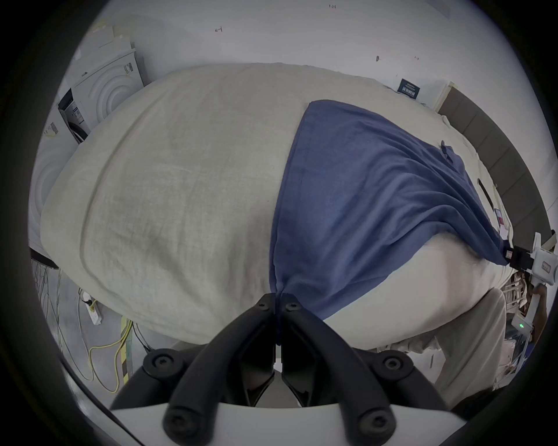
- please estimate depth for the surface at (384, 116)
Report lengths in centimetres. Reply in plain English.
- Its depth is about 36 cm.
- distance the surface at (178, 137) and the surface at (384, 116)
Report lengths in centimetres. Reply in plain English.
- Approximately 55 cm.
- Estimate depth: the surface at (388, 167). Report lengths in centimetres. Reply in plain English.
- It's roughly 24 cm from the lens.
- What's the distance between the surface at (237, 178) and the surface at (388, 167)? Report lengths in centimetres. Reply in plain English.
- ~25 cm
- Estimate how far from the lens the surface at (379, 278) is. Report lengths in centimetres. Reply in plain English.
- It's 17 cm away.
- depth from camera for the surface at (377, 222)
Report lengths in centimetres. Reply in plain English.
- I'd say 19 cm.
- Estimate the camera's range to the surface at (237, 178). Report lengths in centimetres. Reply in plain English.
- 22 cm from the camera.
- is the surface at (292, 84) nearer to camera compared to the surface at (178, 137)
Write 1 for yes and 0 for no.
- 0
